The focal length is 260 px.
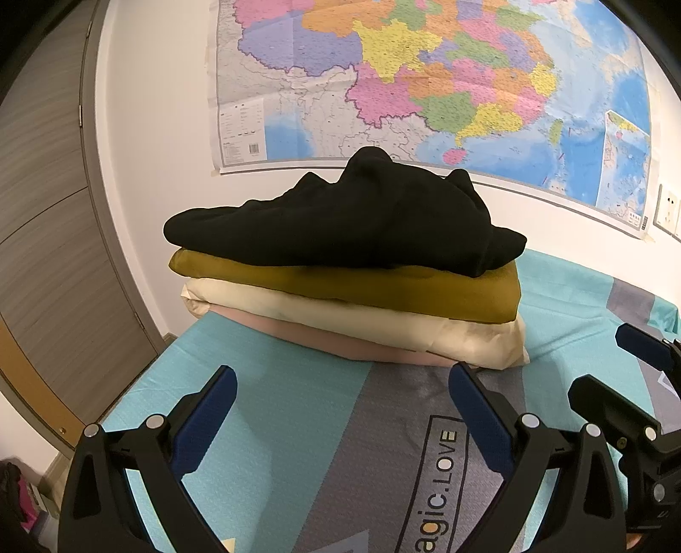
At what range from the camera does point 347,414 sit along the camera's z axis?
20.4cm

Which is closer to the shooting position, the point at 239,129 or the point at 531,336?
the point at 531,336

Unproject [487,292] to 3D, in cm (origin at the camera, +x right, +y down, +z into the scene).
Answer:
(12.5, 0.1, 19.9)

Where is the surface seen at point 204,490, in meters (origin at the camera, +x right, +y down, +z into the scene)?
(-0.105, 0.153, 0.138)

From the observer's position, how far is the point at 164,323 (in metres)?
1.168

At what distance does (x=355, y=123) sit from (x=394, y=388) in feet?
1.319

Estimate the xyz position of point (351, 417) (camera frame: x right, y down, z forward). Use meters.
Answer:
(0.009, 0.104, 0.201)

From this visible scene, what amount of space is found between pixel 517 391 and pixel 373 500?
169mm

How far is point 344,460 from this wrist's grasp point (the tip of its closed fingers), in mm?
100

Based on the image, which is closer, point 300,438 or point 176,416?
point 176,416

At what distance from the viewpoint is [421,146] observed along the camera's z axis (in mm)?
360

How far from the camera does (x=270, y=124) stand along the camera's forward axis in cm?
42.4

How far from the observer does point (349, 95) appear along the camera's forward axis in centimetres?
34.7

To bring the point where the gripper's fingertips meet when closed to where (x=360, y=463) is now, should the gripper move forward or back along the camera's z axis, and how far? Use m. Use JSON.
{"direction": "forward", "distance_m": 0.035}

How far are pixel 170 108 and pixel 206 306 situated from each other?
1.899 feet

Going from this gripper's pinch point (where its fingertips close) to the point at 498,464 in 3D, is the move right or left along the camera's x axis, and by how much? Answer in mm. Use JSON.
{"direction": "right", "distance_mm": 51}

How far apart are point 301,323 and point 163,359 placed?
0.174 metres

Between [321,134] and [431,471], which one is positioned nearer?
[431,471]

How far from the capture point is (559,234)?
0.326 m

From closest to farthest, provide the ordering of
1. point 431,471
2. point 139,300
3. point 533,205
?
point 431,471 < point 533,205 < point 139,300

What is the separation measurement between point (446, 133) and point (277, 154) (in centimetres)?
31.7

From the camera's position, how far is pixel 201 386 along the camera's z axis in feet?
0.733

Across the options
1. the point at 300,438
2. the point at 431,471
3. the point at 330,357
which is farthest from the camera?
the point at 330,357

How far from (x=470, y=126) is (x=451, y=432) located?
15.94 inches

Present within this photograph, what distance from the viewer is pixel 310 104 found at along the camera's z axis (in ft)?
1.236

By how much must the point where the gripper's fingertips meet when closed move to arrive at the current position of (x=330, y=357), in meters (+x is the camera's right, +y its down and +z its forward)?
(-0.011, 0.032, 0.128)

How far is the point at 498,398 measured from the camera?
0.255ft
